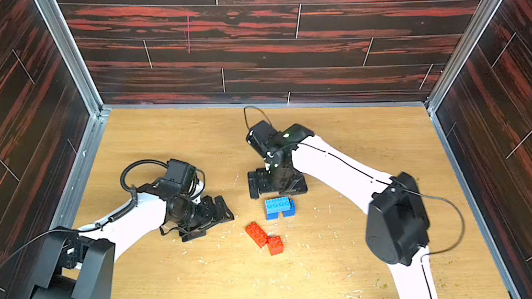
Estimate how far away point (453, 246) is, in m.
0.526
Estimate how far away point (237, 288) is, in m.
0.853
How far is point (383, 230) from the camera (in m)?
0.534
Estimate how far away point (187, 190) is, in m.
0.767
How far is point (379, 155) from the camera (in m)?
1.096
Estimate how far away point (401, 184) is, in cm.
55.2
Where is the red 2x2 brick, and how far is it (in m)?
(276, 245), 0.874 m
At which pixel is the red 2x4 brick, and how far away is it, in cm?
(258, 236), 91.0 cm
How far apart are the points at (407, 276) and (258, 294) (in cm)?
38.0
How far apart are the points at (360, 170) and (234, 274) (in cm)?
45.5
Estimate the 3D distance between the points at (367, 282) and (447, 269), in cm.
20.6
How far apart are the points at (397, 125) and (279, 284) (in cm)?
66.6
